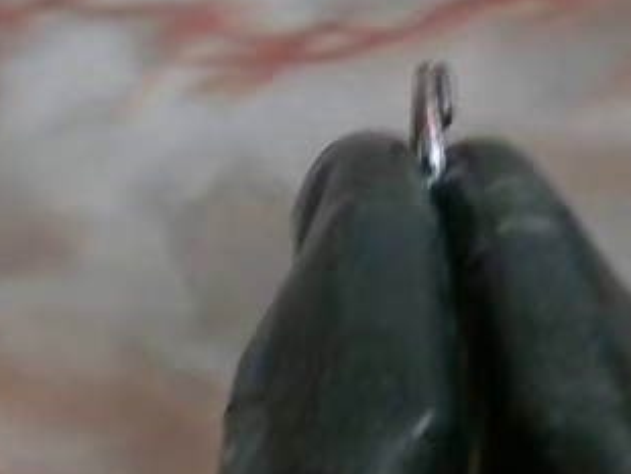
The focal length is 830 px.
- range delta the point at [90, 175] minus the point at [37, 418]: -2.0 inches
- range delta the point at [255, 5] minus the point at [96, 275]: -1.9 inches
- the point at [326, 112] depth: 7.6 inches
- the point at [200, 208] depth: 8.4 inches
